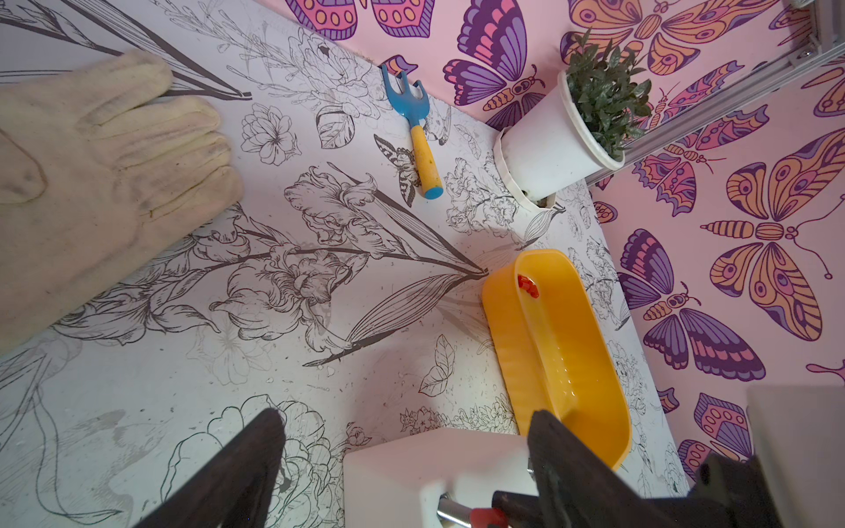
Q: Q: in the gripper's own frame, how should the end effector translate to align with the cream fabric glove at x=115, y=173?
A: Translate 20.2 centimeters to the left and 4.6 centimeters up.
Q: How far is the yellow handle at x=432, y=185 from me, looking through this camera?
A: Close to 37.3 centimeters.
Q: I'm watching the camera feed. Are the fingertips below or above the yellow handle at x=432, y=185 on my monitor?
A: In the image, the fingertips are below the yellow handle at x=432, y=185.
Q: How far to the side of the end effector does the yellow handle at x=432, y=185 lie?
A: It comes to 3.1 centimeters to the right.
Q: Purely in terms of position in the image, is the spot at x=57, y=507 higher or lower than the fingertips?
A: In the image, the spot at x=57, y=507 appears lower than the fingertips.
